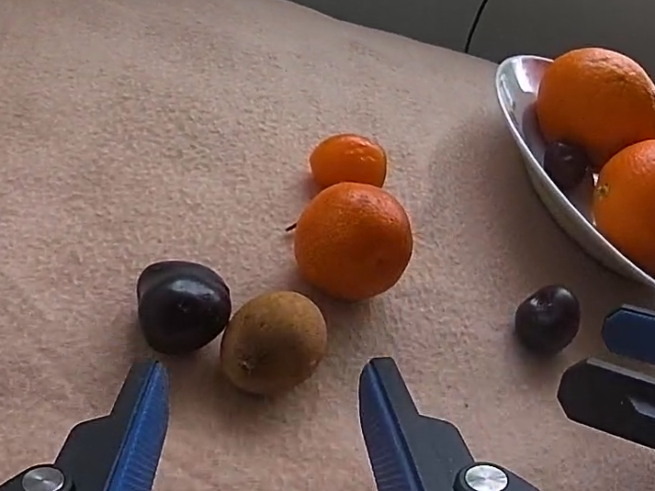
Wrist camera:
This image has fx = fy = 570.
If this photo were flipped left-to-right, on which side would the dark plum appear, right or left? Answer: right
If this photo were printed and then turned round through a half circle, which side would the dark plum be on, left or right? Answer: right
